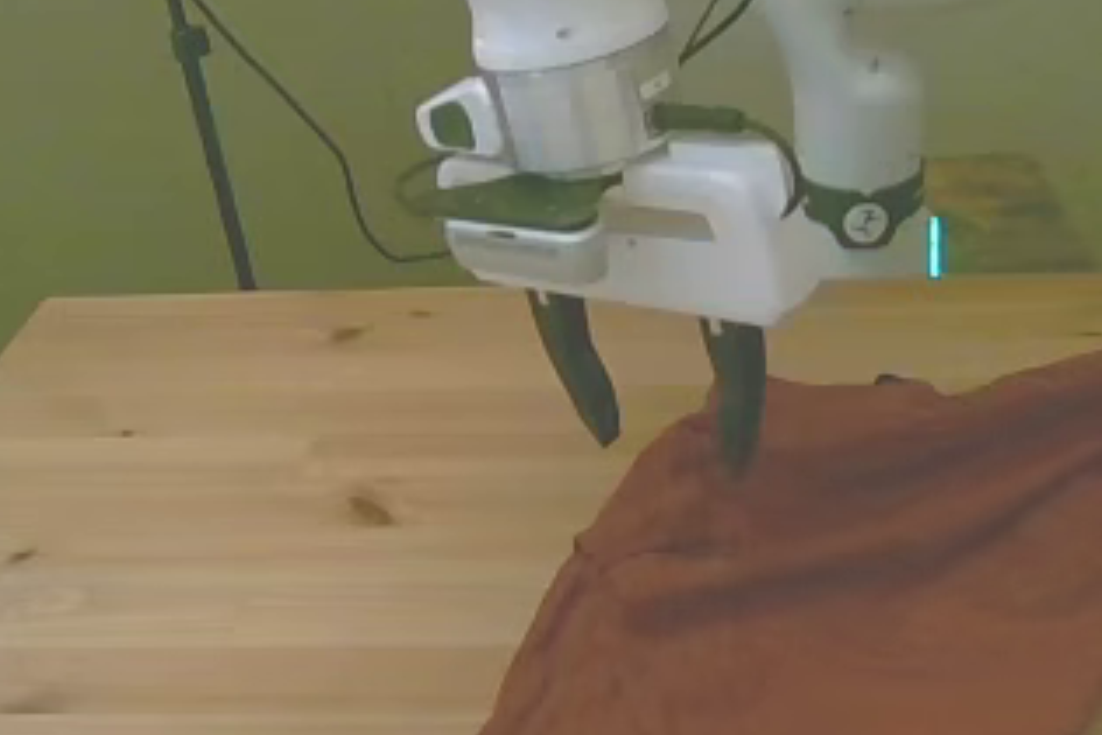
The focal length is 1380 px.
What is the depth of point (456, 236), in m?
0.702
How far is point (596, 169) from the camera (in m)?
0.596
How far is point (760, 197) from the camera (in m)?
0.582
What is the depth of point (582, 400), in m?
0.730
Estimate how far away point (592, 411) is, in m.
0.734
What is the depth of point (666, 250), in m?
0.620
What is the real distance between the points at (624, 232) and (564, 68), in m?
0.088
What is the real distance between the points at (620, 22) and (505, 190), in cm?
12.4
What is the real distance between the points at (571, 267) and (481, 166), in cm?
6.4
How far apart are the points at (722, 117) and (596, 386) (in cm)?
20.0
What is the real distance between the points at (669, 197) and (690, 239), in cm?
2.1
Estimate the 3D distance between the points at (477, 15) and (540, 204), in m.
0.105
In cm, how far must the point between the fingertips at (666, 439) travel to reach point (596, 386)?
4.7
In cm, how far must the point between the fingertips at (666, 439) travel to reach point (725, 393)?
7.4
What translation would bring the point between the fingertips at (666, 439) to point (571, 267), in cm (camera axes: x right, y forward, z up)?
-4.6, -5.9, 8.5
